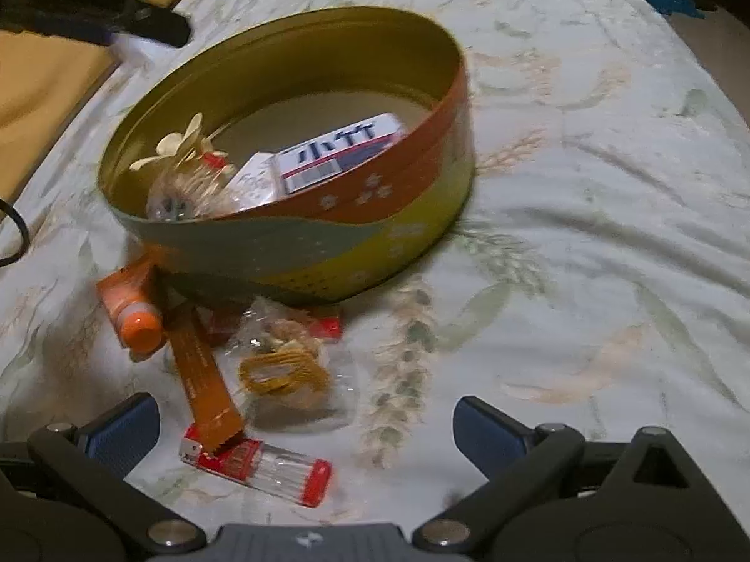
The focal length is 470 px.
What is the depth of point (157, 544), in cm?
5.5
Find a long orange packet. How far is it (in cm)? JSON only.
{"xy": [203, 376], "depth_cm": 25.2}
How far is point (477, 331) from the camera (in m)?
0.222
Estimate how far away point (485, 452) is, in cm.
10.4
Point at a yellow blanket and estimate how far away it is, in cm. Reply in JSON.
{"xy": [22, 95], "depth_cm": 47.1}
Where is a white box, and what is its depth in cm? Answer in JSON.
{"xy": [341, 154], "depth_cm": 25.4}
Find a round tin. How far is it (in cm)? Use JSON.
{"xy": [316, 189], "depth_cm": 21.0}
